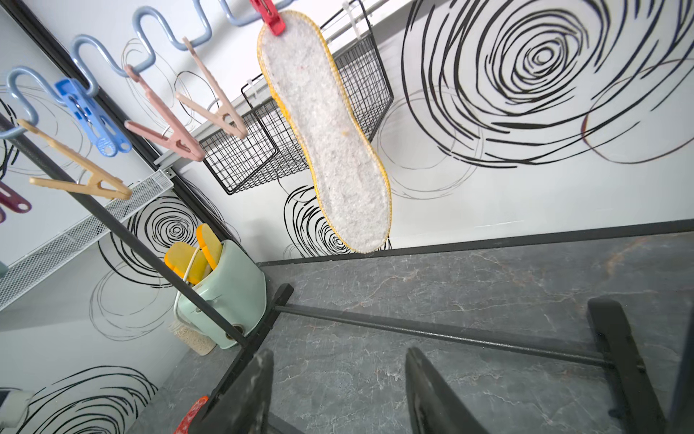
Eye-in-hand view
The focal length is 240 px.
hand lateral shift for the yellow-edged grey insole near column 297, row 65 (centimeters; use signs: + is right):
-4
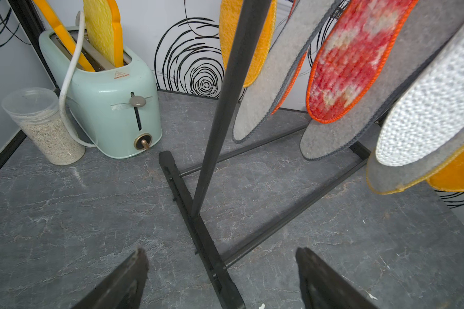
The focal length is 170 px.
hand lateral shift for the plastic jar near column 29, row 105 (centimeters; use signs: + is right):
-30
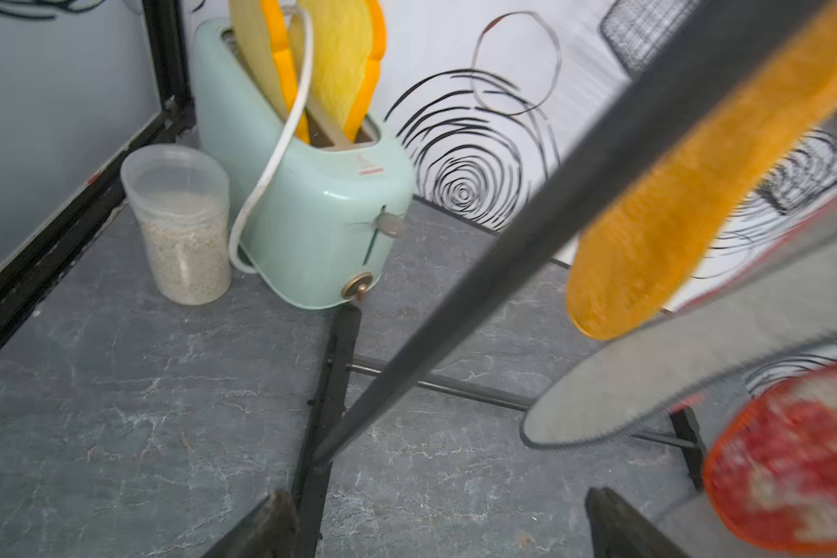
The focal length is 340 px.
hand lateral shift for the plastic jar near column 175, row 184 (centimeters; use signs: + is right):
-20
